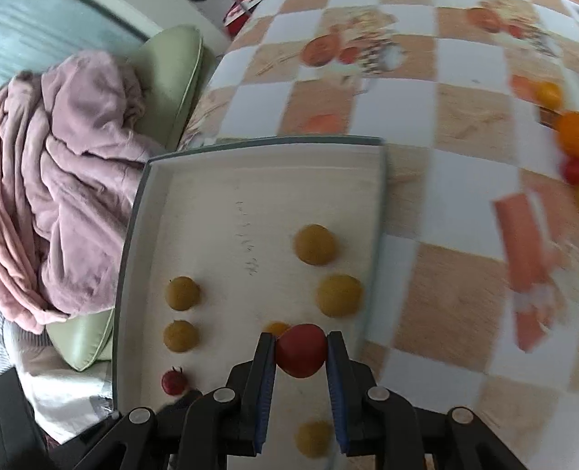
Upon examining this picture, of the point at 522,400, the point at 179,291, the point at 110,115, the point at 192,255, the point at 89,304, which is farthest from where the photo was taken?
the point at 89,304

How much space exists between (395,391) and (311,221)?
121 millimetres

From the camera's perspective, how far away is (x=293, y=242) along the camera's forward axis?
171mm

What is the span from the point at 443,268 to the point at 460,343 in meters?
0.04

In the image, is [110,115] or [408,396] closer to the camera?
[408,396]

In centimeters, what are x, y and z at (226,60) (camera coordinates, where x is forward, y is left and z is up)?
(28.7, 7.6, 21.3)

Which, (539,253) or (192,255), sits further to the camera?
(192,255)

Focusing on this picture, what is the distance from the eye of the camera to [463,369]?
4.92 inches

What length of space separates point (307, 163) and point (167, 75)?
60.8 cm

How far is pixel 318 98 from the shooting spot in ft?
0.72

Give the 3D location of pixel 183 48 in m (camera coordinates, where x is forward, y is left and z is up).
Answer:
(0.573, 0.272, 0.491)

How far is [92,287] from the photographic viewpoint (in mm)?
474

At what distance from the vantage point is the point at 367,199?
17.5cm

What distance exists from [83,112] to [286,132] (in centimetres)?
44.8

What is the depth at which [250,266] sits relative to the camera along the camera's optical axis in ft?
0.65

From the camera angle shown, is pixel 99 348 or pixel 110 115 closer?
pixel 110 115

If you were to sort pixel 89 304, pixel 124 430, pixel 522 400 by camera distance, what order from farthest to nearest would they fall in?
1. pixel 89 304
2. pixel 522 400
3. pixel 124 430

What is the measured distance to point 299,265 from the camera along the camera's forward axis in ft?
0.60

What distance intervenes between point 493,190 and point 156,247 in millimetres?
278

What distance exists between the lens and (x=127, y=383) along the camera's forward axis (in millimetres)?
214

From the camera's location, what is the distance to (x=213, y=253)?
21.5 centimetres

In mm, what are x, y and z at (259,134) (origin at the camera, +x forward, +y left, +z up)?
(236, 27, 89)

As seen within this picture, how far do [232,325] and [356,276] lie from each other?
0.312 ft
